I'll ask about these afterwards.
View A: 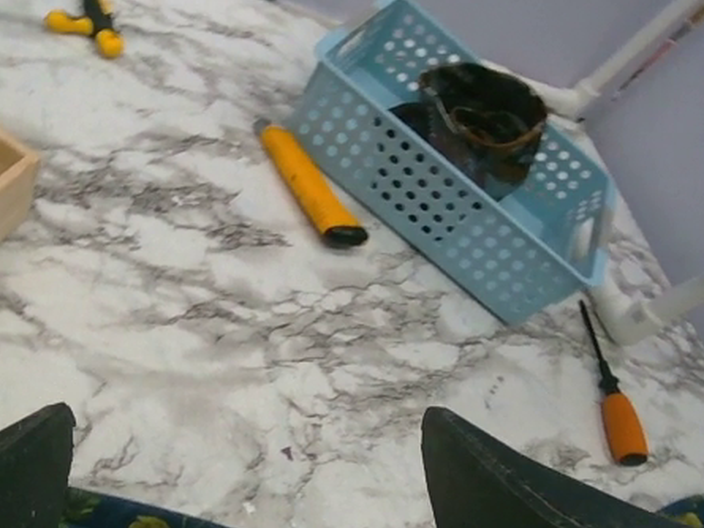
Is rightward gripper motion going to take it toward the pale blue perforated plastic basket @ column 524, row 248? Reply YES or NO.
YES
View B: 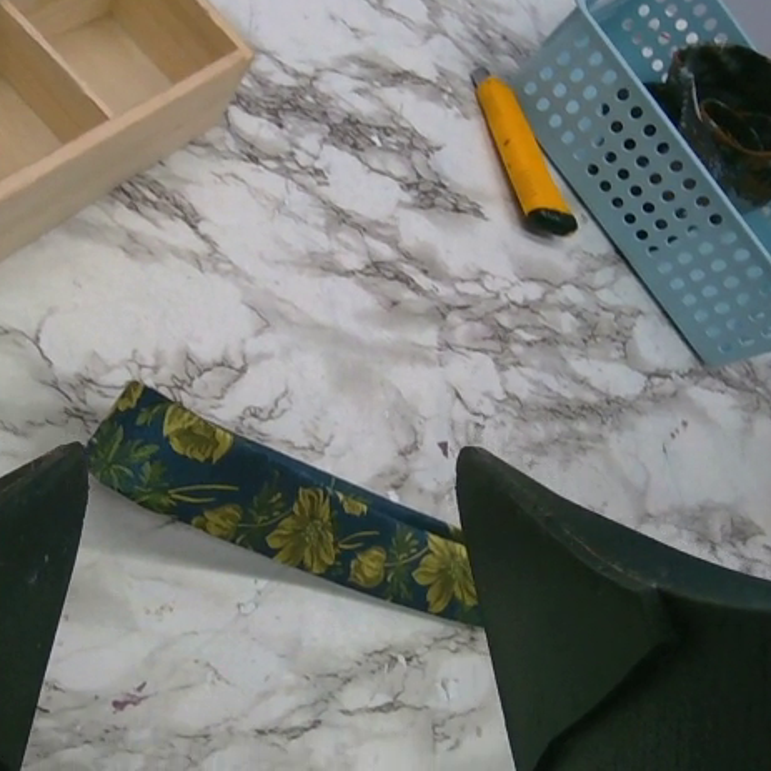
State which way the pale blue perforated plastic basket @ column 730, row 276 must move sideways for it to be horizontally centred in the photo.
left
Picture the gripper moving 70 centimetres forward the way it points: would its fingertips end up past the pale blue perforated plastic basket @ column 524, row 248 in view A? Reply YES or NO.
YES
